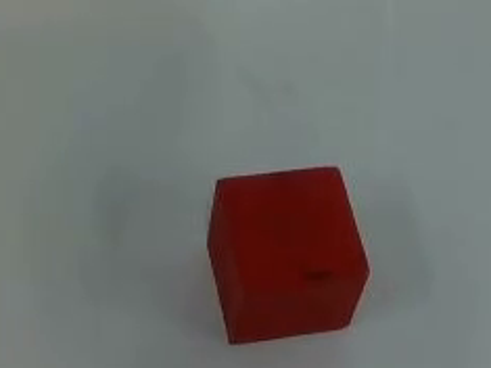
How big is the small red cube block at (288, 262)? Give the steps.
Actual size ≈ 6.4 cm
Endpoints: (276, 173), (299, 332)
Size in pixels = sqrt((299 - 276)^2 + (332 - 173)^2) = 161 px
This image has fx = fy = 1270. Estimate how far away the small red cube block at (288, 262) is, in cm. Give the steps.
Distance from the camera = focal length * actual size / size in pixels = 1270 * 6.4 / 161 = 50.5 cm
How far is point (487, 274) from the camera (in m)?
0.540
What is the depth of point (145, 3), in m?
0.611
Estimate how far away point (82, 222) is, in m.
0.535
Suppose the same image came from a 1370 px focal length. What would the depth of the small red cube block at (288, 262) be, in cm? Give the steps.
Distance from the camera = focal length * actual size / size in pixels = 1370 * 6.4 / 161 = 54.5 cm
